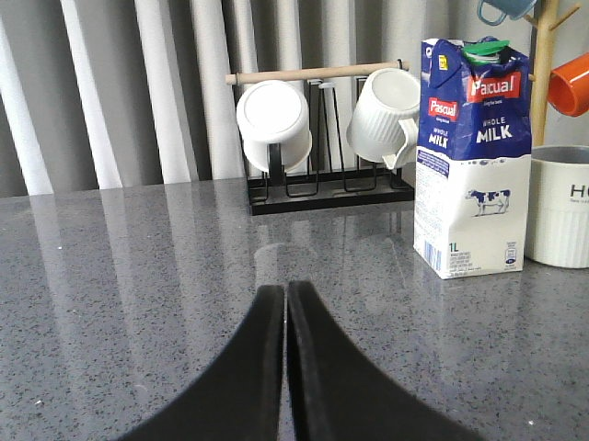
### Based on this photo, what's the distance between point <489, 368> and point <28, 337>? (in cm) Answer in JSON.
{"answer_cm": 33.7}

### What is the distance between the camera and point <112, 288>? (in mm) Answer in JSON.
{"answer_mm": 420}

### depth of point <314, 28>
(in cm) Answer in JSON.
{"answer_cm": 72.7}

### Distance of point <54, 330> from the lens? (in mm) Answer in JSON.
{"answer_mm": 362}

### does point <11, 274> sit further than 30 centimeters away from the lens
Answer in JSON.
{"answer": true}

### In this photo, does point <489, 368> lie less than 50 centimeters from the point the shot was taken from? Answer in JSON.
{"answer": true}

